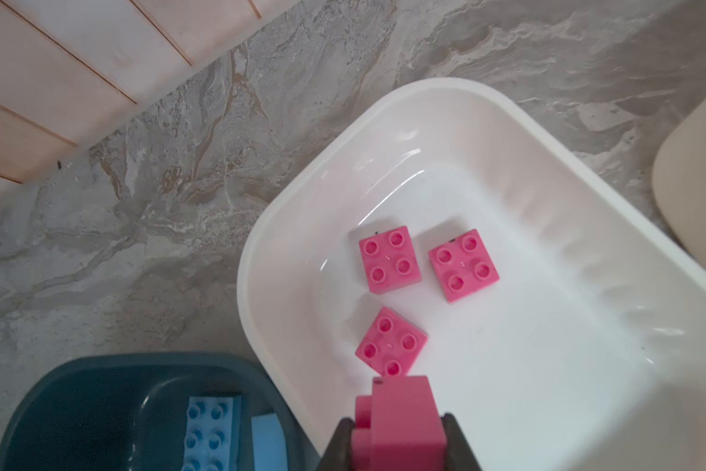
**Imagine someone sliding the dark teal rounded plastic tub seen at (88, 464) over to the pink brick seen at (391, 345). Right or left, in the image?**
right

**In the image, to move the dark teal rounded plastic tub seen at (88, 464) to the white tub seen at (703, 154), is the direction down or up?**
up

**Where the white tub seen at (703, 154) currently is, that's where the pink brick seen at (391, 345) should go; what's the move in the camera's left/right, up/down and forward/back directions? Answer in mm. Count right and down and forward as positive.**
+141, -91, -39

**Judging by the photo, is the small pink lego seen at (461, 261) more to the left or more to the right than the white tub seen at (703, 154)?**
left

